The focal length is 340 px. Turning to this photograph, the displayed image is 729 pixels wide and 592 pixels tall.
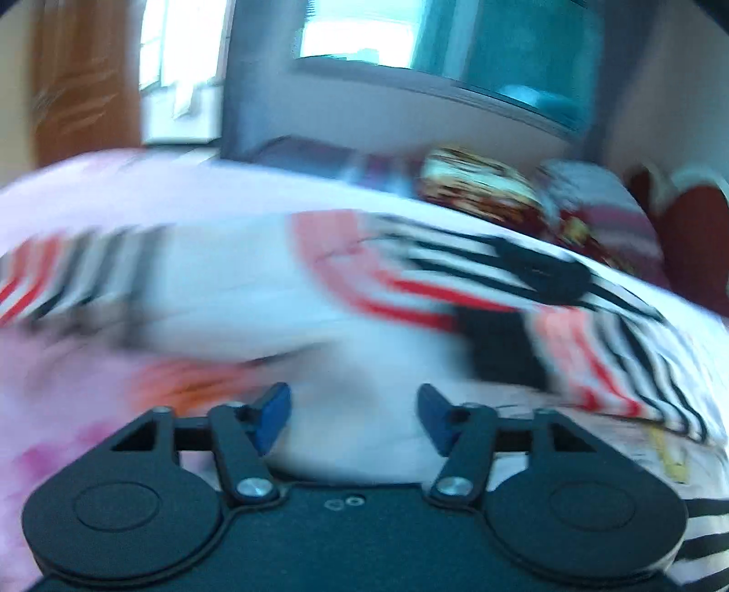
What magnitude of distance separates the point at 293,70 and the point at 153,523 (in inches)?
75.18

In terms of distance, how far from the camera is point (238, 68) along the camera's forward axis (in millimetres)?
1299

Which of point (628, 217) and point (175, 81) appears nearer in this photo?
point (628, 217)

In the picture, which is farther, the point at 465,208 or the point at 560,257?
the point at 465,208

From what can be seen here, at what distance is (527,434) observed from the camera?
0.084 meters

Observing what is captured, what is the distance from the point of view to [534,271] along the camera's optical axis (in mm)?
340

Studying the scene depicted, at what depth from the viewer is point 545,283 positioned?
0.325 meters

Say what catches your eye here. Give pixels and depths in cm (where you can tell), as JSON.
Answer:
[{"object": "striped knit sweater", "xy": [524, 292], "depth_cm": 30.5}, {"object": "window", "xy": [410, 50]}, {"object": "bed", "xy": [91, 201], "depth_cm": 31.1}]

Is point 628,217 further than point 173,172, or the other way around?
point 628,217

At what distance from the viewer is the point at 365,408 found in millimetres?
177

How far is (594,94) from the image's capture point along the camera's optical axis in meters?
1.170

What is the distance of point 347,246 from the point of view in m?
0.300

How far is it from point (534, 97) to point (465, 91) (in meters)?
0.452

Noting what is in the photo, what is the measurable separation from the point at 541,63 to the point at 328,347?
2074 mm

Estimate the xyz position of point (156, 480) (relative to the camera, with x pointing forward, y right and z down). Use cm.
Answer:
(5.7, -4.3, 3.6)

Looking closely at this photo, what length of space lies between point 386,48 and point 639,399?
77.91 inches

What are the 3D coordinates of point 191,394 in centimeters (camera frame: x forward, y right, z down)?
(16.6, -9.0, 4.5)

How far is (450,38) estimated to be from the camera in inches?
51.68
